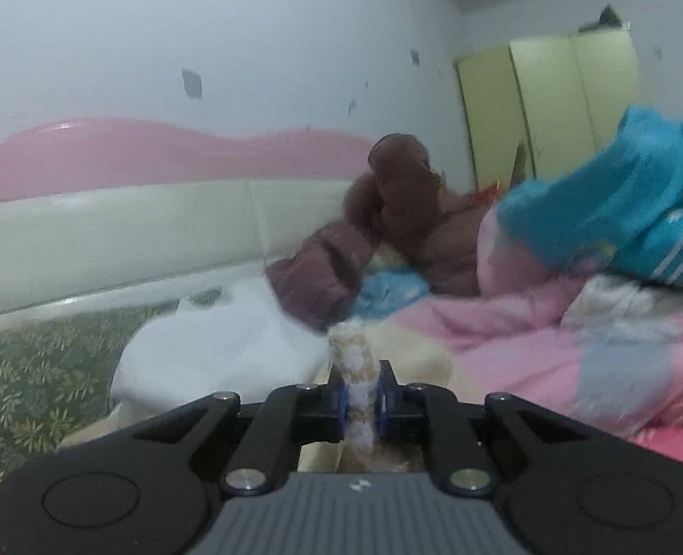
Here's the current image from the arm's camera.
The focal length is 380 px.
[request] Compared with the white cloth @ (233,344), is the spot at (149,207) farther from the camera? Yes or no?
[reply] Yes
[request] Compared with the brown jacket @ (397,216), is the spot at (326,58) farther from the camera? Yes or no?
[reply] Yes
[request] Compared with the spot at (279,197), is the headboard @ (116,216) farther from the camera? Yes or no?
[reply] No
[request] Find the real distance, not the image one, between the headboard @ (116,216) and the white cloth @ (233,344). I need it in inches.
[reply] About 22.5 in
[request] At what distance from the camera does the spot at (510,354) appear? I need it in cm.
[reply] About 42.6 cm
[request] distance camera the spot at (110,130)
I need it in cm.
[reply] About 67.2 cm
